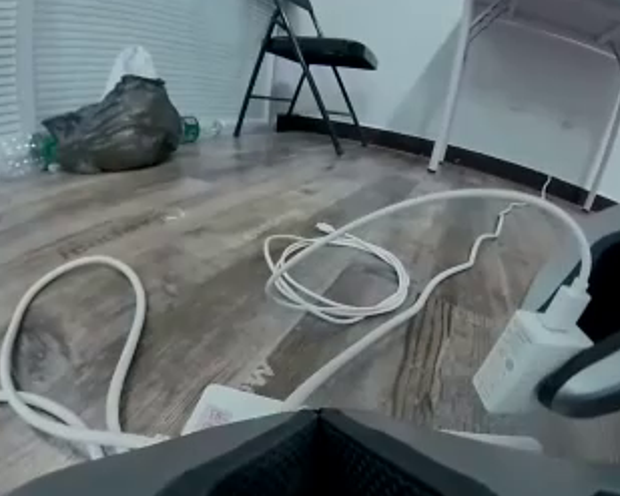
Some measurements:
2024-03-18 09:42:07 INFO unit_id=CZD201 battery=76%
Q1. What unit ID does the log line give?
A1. The log line gives the unit ID as CZD201.

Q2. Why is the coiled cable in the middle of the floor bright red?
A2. The coiled cable in the middle of the floor is white, not red.

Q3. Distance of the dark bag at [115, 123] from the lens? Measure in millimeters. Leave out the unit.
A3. 580

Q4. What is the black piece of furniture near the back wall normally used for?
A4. Sitting on

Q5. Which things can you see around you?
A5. I can see a black folding chair, a dark plastic bag, clear and green plastic bottles, white cables, a white plug-like block, the legs of a white table and a wood-look floor.

